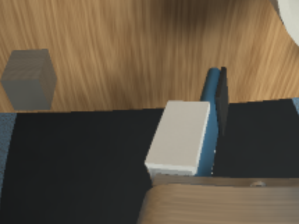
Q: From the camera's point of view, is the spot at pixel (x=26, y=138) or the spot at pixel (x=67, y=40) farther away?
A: the spot at pixel (x=26, y=138)
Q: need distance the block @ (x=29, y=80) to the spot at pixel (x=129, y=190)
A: approximately 40.1 centimetres
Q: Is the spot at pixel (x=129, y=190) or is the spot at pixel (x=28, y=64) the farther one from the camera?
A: the spot at pixel (x=129, y=190)
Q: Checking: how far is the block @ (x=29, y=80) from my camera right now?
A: approximately 19.1 centimetres
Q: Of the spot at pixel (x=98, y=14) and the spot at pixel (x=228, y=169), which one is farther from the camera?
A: the spot at pixel (x=228, y=169)
